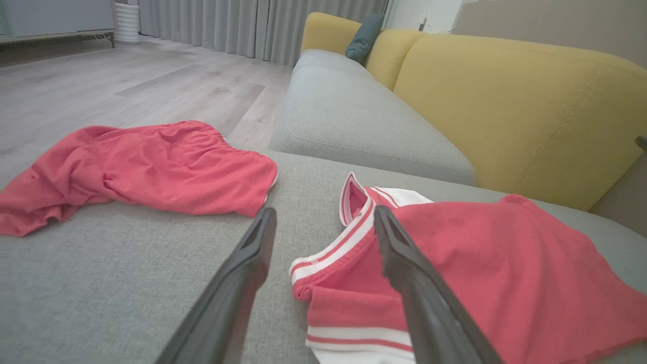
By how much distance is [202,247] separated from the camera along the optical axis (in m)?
0.216

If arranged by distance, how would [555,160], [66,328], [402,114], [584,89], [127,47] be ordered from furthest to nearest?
[127,47] → [402,114] → [555,160] → [584,89] → [66,328]

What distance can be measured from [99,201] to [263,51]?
368.4cm

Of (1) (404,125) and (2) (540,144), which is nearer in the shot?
(2) (540,144)

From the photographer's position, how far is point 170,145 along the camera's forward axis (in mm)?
302

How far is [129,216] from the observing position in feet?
0.759

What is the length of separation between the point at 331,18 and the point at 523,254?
110.94 inches

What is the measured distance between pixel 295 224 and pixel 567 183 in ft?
2.378

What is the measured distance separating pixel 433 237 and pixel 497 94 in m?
0.688

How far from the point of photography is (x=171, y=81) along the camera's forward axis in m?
1.775

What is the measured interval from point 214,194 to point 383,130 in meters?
0.529

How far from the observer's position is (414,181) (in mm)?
429

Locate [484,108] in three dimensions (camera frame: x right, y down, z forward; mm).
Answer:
(492, -257, 742)

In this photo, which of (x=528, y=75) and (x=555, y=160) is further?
(x=528, y=75)

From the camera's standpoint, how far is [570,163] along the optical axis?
564 mm

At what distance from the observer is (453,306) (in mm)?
62

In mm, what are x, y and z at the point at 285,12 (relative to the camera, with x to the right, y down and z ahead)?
(-486, -2300, 3095)

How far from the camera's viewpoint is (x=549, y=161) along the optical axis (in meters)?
0.569

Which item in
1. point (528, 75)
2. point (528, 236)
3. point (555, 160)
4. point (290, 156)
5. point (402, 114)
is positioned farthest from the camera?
point (402, 114)

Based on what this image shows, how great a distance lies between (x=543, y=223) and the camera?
0.355 meters

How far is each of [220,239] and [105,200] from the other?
0.412 ft

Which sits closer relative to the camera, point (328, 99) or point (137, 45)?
point (328, 99)

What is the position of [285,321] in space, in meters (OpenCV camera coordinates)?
(-0.028, 0.094, 0.180)
